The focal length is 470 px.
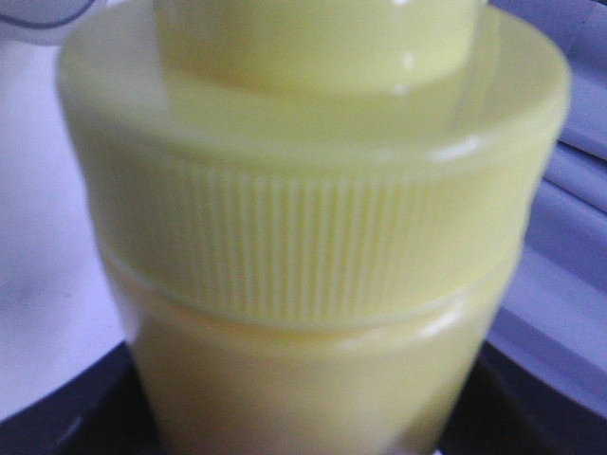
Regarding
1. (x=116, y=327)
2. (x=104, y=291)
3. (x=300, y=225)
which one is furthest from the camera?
(x=116, y=327)

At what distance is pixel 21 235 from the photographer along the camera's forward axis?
20.7 cm

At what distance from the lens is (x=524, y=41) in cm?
7.1

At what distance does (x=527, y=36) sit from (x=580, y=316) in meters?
0.89

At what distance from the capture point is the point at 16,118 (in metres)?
0.18

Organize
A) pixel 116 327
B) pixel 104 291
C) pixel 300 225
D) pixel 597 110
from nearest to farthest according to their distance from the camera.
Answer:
pixel 300 225, pixel 104 291, pixel 116 327, pixel 597 110

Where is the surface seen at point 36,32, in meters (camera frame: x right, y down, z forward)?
(-0.074, -0.051, 0.131)

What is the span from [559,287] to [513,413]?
887 millimetres

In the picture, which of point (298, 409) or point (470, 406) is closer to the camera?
point (298, 409)

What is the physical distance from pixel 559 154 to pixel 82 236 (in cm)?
78.5

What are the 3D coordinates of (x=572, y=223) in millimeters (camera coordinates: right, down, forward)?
(458, 11, 794)

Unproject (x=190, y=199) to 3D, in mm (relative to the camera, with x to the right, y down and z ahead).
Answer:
(-9, -1, 39)

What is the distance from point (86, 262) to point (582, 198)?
0.79 metres

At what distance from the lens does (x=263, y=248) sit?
0.04 metres

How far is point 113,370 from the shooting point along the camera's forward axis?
5.6 cm

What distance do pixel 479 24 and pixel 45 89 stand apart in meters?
0.17

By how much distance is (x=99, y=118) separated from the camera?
0.04 m

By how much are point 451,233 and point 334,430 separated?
22 mm

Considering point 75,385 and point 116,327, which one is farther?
point 116,327

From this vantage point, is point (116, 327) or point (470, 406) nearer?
point (470, 406)

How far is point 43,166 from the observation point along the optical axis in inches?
7.78

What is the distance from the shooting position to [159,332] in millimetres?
46

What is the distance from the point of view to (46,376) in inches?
10.64
